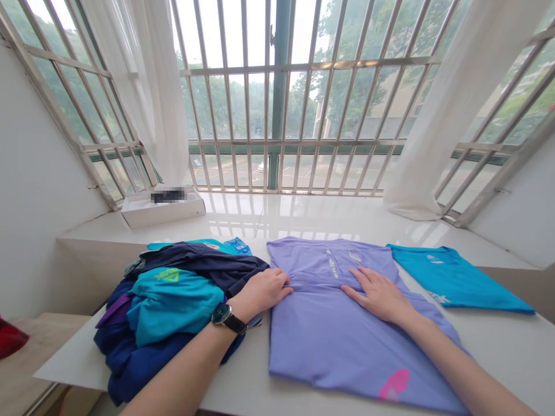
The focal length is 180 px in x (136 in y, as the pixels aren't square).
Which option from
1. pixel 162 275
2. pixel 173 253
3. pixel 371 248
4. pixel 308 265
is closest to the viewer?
pixel 162 275

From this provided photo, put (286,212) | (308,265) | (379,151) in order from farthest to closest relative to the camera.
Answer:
1. (286,212)
2. (379,151)
3. (308,265)

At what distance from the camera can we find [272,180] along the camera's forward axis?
1.228 meters

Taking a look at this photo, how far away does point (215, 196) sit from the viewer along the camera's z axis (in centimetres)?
128.1

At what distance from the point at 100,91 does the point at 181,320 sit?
50.80 inches

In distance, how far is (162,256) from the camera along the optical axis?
1.296 feet

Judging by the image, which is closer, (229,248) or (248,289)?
(248,289)

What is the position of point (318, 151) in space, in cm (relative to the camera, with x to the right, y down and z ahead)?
(22.6, -42.8, 105.0)

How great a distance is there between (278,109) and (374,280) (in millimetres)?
1108

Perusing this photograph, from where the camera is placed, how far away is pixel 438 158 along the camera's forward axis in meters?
0.912

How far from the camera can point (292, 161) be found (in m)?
1.098

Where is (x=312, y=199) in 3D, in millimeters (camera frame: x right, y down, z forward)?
(233, -75, 1271)

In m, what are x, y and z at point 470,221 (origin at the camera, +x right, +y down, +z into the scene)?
(0.819, 0.076, 0.866)

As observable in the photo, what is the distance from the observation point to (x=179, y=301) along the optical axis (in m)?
0.309

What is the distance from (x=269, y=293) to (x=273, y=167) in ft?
3.292

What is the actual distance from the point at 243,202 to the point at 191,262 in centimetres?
97.5

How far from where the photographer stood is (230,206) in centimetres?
136.2

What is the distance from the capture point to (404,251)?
0.589 meters

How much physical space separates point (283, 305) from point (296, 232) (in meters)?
1.148

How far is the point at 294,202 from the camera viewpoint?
51.52 inches

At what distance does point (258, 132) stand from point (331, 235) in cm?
113.7

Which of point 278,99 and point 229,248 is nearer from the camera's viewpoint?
point 229,248

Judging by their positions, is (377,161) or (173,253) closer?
(173,253)
